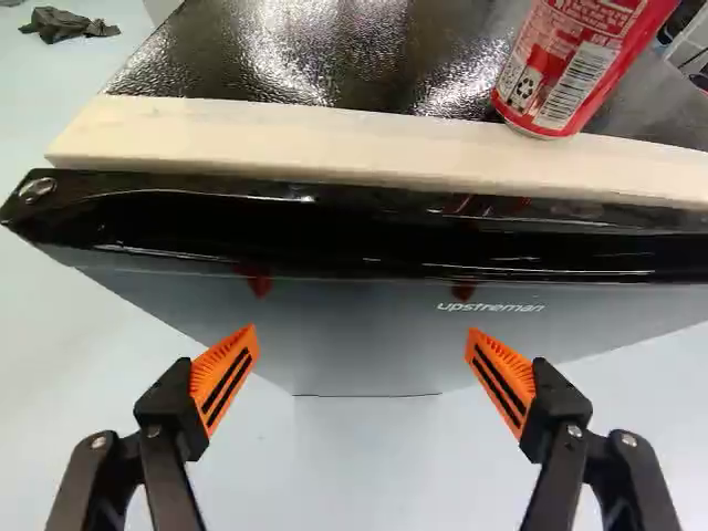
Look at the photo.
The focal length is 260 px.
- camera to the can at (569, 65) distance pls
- The camera is 0.125 metres from the can at (569, 65).
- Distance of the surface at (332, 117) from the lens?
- About 0.147 metres from the camera.
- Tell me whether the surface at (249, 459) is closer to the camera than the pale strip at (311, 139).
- No
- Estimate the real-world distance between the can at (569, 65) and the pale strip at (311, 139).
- They're about 0.131 metres apart.
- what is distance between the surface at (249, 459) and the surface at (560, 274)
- approx 0.853 metres
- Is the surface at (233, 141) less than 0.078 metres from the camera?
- No
